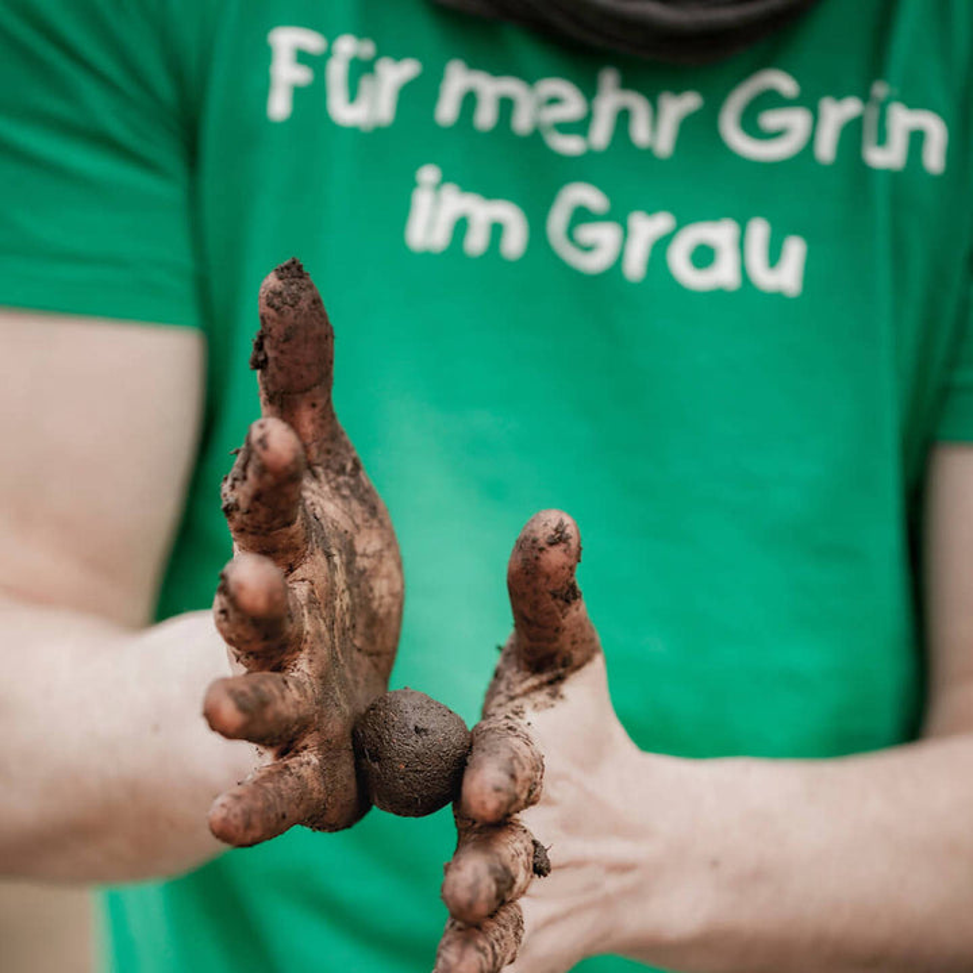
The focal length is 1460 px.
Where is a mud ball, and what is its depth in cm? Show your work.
Pixel: (411, 753)
Edge pixels: (399, 689), (423, 815)
Apparent size = sqrt((423 - 399)**2 + (815 - 689)**2) = 128 px
Actual size ~ 3.7 cm
Depth = focal length * actual size / apparent size = 1460 * 3.7 / 128 = 42.2 cm
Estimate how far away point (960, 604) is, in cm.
60.5
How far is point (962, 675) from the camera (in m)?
0.60
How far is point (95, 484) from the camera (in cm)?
55.8
